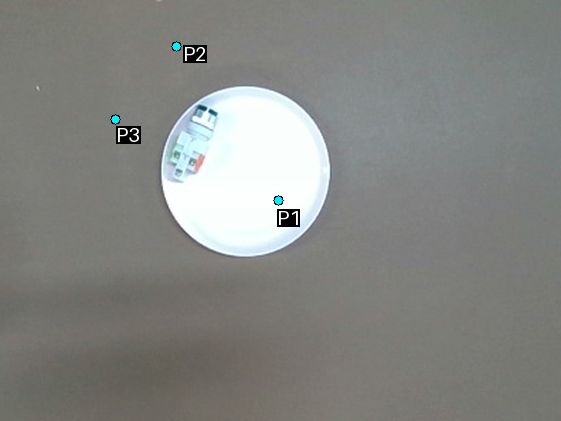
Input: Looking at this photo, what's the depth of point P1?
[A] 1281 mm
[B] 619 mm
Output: [B]
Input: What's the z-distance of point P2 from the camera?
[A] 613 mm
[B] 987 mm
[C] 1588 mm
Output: [A]
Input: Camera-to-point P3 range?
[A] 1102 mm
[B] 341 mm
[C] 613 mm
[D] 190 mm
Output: [C]
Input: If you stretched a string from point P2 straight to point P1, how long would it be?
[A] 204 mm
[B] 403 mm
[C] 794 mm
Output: [A]
